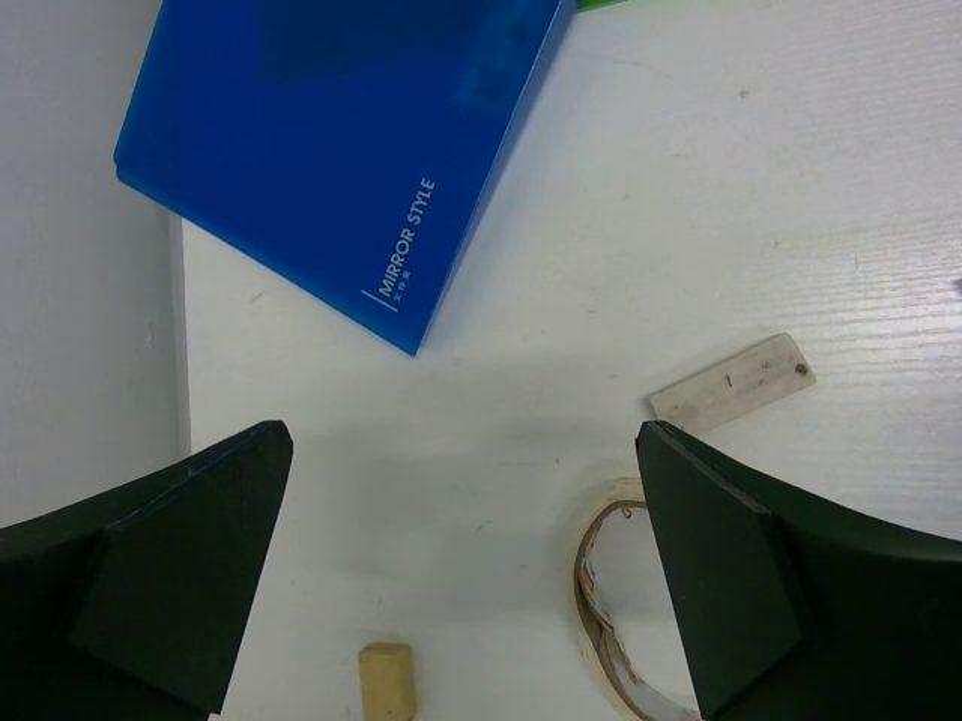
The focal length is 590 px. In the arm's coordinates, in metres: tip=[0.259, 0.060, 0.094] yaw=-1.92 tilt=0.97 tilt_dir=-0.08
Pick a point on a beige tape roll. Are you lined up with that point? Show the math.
Beige tape roll: pixel (629, 694)
Spot straight below the gripper: (559, 415)
Gap right in the picture: about 0.026 m
Gap up in the picture: about -0.112 m
Picture right, in the arm's axes = (cos(yaw), sin(yaw)) = (cos(-1.92), sin(-1.92)) = (-0.342, -0.940)
Picture up, in the arm's axes = (-sin(yaw), cos(yaw)) = (0.940, -0.342)
Move = gap right * picture right + gap up * picture up = 0.026 * (-0.342, -0.940) + (-0.112) * (0.940, -0.342) = (-0.114, 0.014) m
New position = tip + move = (0.259, 0.060) + (-0.114, 0.014) = (0.145, 0.074) m
Distance to move = sqrt((-0.114)^2 + 0.014^2) = 0.115 m
Lined up (within 0.02 m)? 0.115 >= 0.02, so no
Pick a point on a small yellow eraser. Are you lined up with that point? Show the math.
Small yellow eraser: pixel (385, 664)
Spot straight below the gripper: (559, 415)
Gap right in the picture: about -0.079 m
Gap up in the picture: about -0.112 m
Picture right, in the arm's axes = (cos(yaw), sin(yaw)) = (cos(-1.92), sin(-1.92)) = (-0.342, -0.940)
Picture up, in the arm's axes = (-sin(yaw), cos(yaw)) = (0.940, -0.342)
Move = gap right * picture right + gap up * picture up = -0.079 * (-0.342, -0.940) + (-0.112) * (0.940, -0.342) = (-0.078, 0.113) m
New position = tip + move = (0.259, 0.060) + (-0.078, 0.113) = (0.181, 0.173) m
Distance to move = sqrt((-0.078)^2 + 0.113^2) = 0.137 m
Lined up (within 0.02 m)? 0.137 >= 0.02, so no
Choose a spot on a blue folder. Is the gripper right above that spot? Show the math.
Blue folder: pixel (332, 135)
Spot straight below the gripper: (559, 415)
Gap right in the picture: about -0.104 m
Gap up in the picture: about 0.129 m
Picture right, in the arm's axes = (cos(yaw), sin(yaw)) = (cos(-1.92), sin(-1.92)) = (-0.342, -0.940)
Picture up, in the arm's axes = (-sin(yaw), cos(yaw)) = (0.940, -0.342)
Move = gap right * picture right + gap up * picture up = -0.104 * (-0.342, -0.940) + 0.129 * (0.940, -0.342) = (0.157, 0.054) m
New position = tip + move = (0.259, 0.060) + (0.157, 0.054) = (0.416, 0.114) m
Distance to move = sqrt(0.157^2 + 0.054^2) = 0.166 m
Lined up (within 0.02 m)? 0.166 >= 0.02, so no
